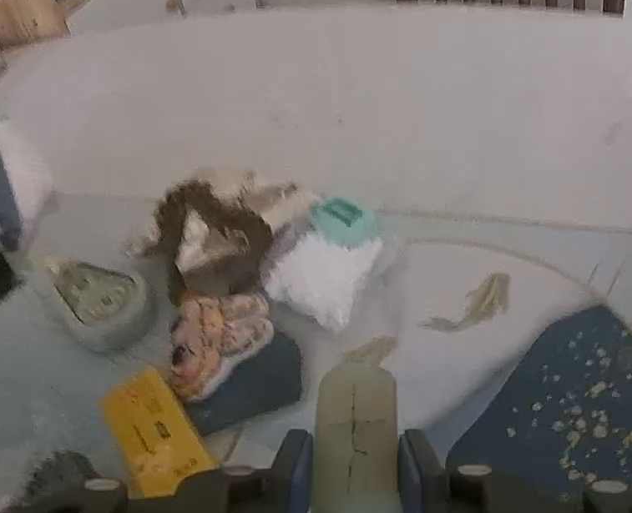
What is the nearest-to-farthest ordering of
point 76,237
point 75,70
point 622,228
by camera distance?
point 622,228, point 76,237, point 75,70

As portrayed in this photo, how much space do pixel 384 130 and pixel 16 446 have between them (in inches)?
11.84

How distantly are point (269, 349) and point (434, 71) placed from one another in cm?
27.1

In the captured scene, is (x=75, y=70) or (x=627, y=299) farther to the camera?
(x=75, y=70)

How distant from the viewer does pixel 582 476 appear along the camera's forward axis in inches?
8.68

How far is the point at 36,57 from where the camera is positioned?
0.694 m

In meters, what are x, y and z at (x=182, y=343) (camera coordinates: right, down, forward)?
(-0.062, 0.039, 0.281)

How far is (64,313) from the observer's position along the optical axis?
1.083ft

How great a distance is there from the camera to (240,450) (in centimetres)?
26.4

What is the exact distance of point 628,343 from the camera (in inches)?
10.22

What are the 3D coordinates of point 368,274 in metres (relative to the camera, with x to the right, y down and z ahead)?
(0.026, 0.009, 0.307)

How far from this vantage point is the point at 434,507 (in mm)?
93

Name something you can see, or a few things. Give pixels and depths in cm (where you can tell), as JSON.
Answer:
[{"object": "grey pouch", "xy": [95, 302], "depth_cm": 32.9}, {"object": "brown cord", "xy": [213, 238]}, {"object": "white packet", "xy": [326, 277], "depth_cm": 30.3}, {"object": "pale green tube", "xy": [356, 446], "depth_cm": 13.2}, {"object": "blue fish-patterned mat", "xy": [581, 397], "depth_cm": 24.6}, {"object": "striped plush", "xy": [217, 338], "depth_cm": 27.6}]

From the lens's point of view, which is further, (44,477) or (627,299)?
(627,299)

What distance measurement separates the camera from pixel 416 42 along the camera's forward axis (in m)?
0.499

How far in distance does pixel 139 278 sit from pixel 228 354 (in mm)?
89

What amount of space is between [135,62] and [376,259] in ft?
1.337

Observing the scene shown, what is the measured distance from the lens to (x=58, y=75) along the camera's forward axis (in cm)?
62.9
